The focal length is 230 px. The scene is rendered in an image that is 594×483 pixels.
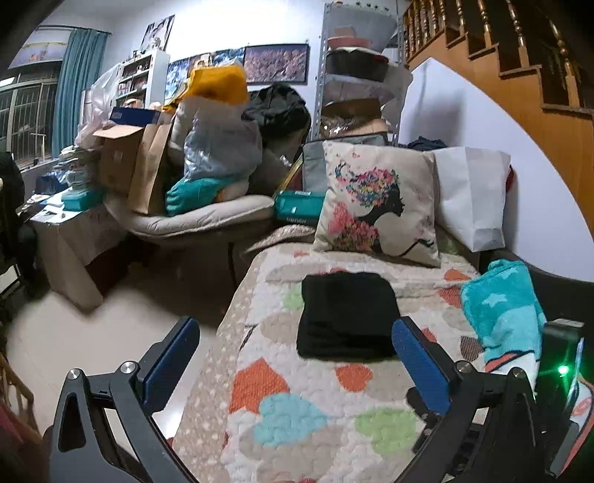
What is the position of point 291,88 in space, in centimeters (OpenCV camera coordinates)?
(-2.6, -97.9, 113.5)

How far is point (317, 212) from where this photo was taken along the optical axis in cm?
70.2

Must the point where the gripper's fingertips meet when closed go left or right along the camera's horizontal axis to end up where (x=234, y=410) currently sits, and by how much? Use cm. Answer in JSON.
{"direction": "left", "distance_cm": 8.4}

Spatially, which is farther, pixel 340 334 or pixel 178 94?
pixel 178 94

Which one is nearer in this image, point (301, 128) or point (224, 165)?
point (224, 165)

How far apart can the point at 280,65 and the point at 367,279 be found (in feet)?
7.964

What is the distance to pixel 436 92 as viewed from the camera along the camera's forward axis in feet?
3.353

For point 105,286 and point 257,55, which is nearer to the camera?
point 105,286

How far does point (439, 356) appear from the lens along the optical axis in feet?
0.233

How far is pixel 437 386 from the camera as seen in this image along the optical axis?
0.062m

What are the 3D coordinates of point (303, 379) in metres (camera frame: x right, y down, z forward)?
(0.010, 0.191, 0.298)

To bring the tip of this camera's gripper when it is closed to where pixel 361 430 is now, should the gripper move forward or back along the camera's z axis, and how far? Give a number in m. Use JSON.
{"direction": "forward", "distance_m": 0.091}

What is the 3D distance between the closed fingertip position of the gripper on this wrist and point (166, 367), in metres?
0.079

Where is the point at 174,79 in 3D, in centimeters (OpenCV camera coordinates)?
(-142.3, -199.2, 182.6)

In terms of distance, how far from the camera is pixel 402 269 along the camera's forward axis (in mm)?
569

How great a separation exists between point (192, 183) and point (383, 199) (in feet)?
1.904

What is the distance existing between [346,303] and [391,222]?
0.301 meters

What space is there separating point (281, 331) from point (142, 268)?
3.413 feet

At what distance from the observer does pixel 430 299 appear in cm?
46.4

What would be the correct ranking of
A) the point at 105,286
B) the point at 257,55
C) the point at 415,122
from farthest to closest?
the point at 257,55
the point at 415,122
the point at 105,286

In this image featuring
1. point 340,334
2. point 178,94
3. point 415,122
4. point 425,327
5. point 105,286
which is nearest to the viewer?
point 340,334

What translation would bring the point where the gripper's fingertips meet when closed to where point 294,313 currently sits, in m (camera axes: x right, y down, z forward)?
(-0.002, 0.086, 0.295)

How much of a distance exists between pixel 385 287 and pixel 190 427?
41.8 cm

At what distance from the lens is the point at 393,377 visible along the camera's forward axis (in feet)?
0.990

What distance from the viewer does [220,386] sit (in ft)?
0.950

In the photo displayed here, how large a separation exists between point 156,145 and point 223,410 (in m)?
0.821

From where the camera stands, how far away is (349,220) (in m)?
0.601
